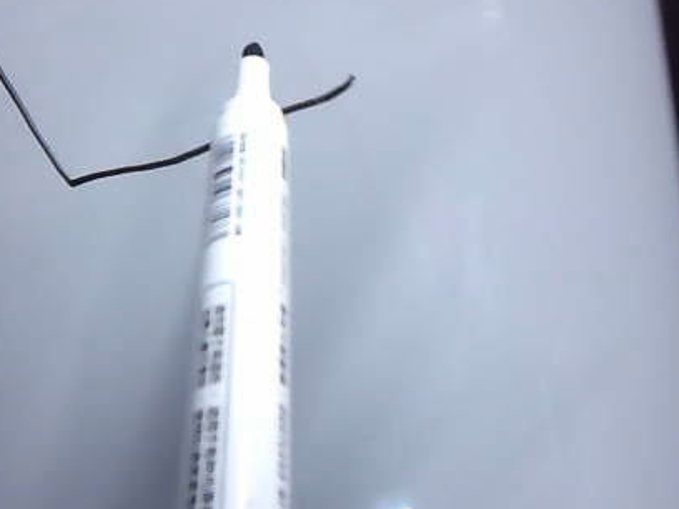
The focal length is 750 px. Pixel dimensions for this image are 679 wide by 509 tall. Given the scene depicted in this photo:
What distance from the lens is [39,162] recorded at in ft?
0.722

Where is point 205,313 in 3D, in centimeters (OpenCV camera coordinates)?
(-2.1, 0.9, 11.8)

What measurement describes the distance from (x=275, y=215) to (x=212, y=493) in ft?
0.164

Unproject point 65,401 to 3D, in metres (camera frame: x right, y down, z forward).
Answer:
(-0.103, 0.055, 0.281)

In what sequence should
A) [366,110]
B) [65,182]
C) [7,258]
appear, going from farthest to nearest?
1. [7,258]
2. [65,182]
3. [366,110]

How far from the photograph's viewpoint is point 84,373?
0.890 ft

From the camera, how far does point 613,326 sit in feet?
0.770

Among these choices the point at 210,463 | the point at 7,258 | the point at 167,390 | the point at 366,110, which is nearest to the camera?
the point at 210,463

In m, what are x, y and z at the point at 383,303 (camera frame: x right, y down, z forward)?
(0.014, 0.015, 0.238)

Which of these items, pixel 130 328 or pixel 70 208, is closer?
pixel 70 208

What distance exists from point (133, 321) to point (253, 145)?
0.448 feet

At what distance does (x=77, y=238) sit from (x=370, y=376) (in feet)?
0.349

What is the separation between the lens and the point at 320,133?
0.673 feet

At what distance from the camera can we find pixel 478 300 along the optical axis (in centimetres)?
23.4

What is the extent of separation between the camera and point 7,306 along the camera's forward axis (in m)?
0.256

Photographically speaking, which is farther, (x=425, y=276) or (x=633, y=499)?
(x=633, y=499)

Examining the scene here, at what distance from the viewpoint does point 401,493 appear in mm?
290

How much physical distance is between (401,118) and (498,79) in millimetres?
26

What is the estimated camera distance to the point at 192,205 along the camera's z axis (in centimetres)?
22.3

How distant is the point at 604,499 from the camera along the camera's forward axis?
28.0cm

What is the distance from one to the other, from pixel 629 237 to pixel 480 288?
4.4 cm

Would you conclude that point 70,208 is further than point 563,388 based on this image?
No

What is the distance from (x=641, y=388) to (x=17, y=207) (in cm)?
20.5
